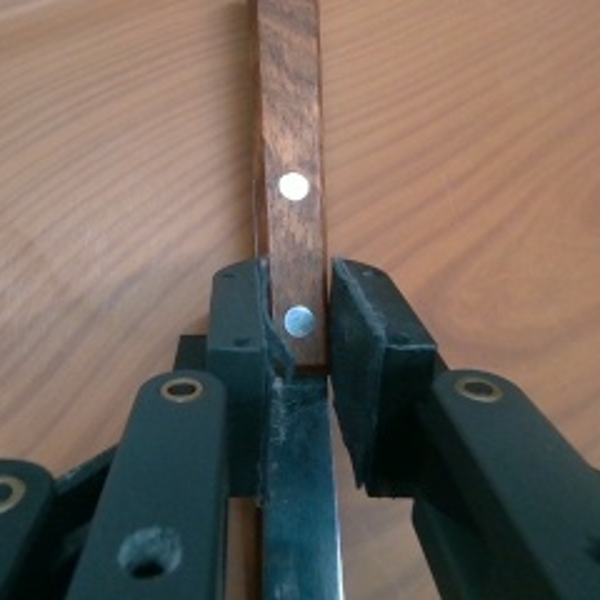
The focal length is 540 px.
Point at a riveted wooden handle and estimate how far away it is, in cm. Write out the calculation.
Location: (288, 183)
Edges: (256, 184), (321, 182)
Span in pixels = √((321 − 256)² + (184 − 182)²) = 65 px
Real span ≈ 1.2 cm
Distance from the camera = focal length × real span / span in pixels = 540 × 1.2 / 65 = 10.0 cm
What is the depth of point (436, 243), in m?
0.133
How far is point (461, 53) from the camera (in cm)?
15.2
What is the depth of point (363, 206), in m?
0.130
